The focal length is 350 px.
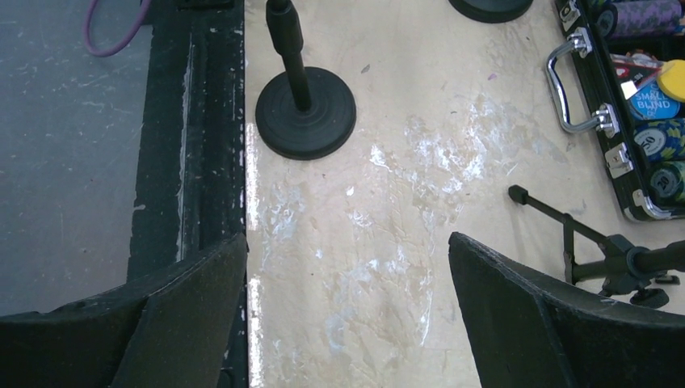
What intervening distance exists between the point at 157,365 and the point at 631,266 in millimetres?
284

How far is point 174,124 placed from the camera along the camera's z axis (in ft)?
1.250

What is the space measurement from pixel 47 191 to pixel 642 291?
1.768ft

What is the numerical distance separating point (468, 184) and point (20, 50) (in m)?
0.543

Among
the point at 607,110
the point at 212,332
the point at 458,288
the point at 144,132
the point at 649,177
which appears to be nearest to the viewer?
the point at 212,332

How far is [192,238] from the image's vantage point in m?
0.344

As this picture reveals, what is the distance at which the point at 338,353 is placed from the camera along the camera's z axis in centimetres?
31.4

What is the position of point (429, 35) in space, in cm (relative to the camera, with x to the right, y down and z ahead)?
(9.6, -19.6, 41.8)

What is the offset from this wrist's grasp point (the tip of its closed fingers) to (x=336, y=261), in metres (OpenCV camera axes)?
(-0.010, 0.034, 0.191)

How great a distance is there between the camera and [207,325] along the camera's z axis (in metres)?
0.108

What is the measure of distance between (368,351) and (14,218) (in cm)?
37.8

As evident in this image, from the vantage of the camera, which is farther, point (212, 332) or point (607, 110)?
point (607, 110)

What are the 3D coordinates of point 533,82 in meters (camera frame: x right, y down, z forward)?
(0.209, -0.131, 0.394)

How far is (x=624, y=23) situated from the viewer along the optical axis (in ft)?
1.200

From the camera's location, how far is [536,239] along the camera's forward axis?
0.340m

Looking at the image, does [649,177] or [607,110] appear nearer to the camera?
[649,177]

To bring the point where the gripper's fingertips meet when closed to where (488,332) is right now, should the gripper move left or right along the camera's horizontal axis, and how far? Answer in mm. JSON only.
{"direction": "right", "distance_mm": 44}

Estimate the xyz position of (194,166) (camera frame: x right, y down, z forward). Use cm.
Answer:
(-16.3, -3.4, 36.7)

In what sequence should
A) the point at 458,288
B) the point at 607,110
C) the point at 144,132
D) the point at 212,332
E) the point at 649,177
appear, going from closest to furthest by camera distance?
the point at 212,332 → the point at 458,288 → the point at 649,177 → the point at 607,110 → the point at 144,132

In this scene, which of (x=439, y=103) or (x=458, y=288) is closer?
(x=458, y=288)

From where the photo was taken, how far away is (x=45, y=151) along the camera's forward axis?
37.4cm

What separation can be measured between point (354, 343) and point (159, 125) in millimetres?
305

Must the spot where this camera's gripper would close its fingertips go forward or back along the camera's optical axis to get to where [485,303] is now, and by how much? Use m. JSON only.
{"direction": "back", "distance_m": 0.041}

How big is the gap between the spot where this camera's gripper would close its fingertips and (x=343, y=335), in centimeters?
19.6

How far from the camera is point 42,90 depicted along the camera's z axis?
398 mm

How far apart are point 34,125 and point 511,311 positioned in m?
0.501

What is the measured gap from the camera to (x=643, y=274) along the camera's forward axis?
23.5 centimetres
